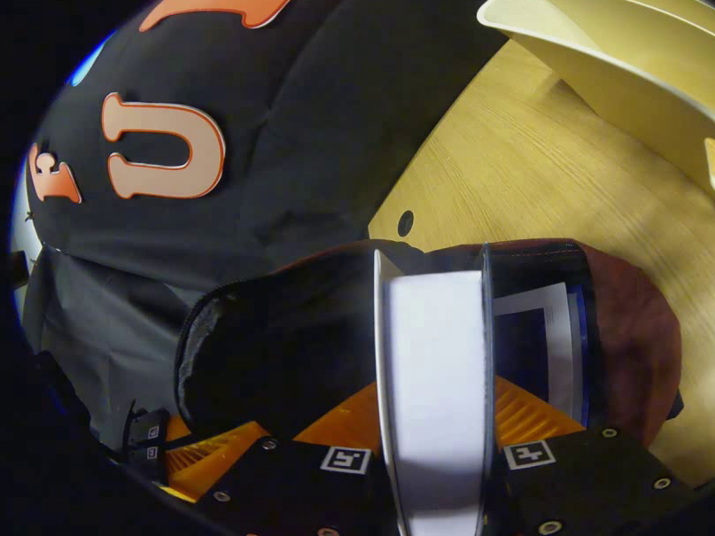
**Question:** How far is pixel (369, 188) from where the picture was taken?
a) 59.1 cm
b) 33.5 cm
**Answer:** a

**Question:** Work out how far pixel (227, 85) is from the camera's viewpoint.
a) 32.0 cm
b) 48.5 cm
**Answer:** a

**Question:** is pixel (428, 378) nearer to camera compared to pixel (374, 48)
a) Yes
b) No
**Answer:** a

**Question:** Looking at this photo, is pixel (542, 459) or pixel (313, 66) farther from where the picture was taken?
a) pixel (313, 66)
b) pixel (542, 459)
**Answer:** a

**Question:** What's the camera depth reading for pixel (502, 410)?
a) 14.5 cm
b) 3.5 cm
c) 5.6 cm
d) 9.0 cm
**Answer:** d

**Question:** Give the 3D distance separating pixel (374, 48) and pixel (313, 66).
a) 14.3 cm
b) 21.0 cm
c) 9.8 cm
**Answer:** c

